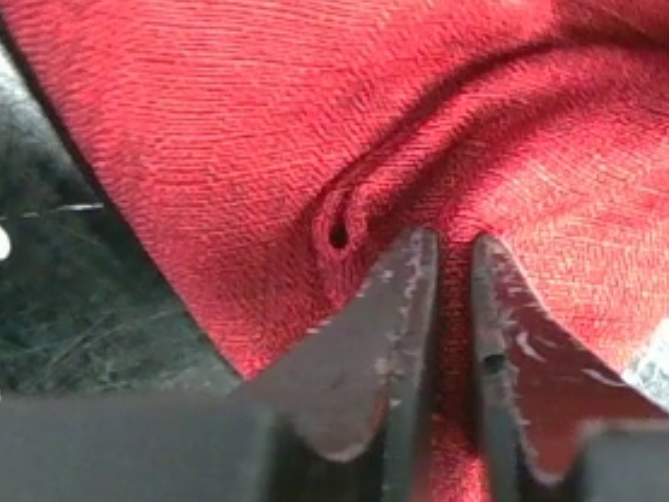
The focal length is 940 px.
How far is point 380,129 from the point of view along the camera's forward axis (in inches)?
5.76

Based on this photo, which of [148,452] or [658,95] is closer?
[148,452]

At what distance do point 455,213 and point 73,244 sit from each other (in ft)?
0.180

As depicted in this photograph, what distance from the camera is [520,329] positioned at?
0.346ft

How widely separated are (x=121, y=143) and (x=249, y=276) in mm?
28

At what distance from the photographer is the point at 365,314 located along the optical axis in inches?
4.23

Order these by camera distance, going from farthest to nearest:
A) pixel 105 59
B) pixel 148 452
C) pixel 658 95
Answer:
1. pixel 658 95
2. pixel 105 59
3. pixel 148 452

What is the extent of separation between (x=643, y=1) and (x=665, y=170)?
3.3cm

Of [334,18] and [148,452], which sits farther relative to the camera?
[334,18]

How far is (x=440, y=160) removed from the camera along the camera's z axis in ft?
0.479

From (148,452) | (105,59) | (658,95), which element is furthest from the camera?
(658,95)

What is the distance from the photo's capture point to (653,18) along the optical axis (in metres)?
0.160

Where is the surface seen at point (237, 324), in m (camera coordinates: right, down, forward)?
(-0.014, 0.011, 0.148)

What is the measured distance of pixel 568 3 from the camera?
15.4 cm

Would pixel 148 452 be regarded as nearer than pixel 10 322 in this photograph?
Yes

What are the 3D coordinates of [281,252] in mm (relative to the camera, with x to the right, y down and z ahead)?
(-8, 0, 146)

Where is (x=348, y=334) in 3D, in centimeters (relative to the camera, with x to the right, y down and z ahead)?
(0.2, 0.9, 10.1)

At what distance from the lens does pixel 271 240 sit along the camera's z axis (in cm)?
14.5

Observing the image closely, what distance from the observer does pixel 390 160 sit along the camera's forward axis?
0.144 m

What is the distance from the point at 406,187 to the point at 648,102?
4.2 centimetres

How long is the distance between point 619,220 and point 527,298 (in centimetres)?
4.2

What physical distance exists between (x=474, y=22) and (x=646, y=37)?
36 mm

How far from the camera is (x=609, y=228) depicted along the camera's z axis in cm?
15.2
